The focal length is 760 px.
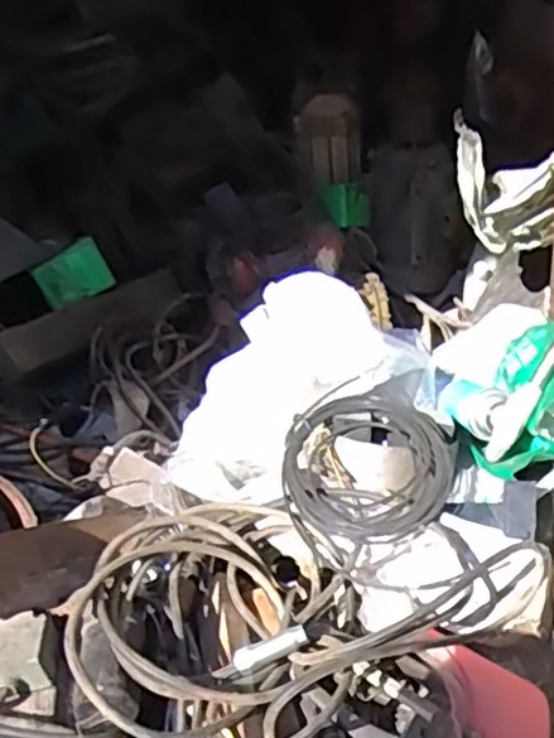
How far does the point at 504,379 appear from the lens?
99.4 centimetres

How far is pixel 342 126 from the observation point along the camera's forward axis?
1858 millimetres

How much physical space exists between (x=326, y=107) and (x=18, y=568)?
1.34 metres

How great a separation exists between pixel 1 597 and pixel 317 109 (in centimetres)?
135.2

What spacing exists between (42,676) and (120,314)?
0.79m

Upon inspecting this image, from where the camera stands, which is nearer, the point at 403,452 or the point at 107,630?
the point at 107,630

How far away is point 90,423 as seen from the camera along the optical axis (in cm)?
131.1

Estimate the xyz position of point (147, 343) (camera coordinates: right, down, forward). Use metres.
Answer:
(-0.210, -0.033, 1.350)

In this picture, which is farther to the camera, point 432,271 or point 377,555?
point 432,271

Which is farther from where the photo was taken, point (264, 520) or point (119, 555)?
point (264, 520)

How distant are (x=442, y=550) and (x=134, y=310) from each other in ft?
2.59

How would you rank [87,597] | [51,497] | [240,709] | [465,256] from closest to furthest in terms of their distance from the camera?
[240,709], [87,597], [51,497], [465,256]

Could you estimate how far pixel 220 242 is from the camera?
4.752 feet

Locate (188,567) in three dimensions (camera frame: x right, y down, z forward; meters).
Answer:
(-0.103, 0.230, 0.884)

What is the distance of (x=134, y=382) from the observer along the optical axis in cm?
133.3

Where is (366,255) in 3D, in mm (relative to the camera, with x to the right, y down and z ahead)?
(202, -241, 1759)

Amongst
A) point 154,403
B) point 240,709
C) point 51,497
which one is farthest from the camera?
point 154,403

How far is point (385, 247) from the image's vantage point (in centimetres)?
182.1

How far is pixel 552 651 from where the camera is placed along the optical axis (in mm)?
797

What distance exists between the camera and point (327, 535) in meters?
0.85

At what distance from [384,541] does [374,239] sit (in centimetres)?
114.7

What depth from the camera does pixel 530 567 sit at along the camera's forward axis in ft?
2.53

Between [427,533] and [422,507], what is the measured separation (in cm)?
2.9
